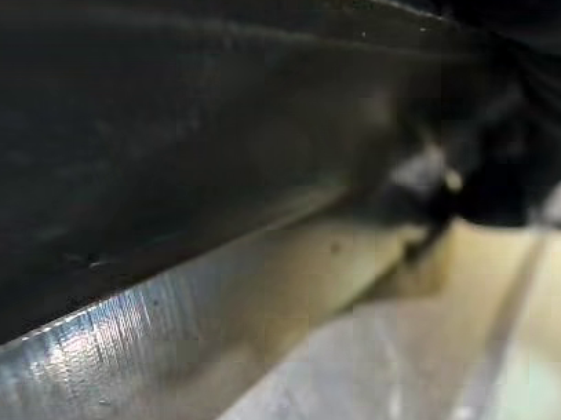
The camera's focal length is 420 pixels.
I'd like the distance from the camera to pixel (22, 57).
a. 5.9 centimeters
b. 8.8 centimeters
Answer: b. 8.8 centimeters
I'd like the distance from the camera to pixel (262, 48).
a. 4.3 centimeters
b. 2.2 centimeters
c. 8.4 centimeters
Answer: c. 8.4 centimeters
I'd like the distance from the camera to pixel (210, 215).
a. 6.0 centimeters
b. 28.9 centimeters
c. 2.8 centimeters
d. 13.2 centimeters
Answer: d. 13.2 centimeters
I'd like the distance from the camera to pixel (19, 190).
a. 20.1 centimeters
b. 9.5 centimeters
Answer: b. 9.5 centimeters
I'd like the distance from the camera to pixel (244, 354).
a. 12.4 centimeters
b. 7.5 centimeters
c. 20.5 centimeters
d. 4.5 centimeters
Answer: a. 12.4 centimeters
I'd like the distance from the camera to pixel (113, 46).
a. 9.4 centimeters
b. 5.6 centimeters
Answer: a. 9.4 centimeters
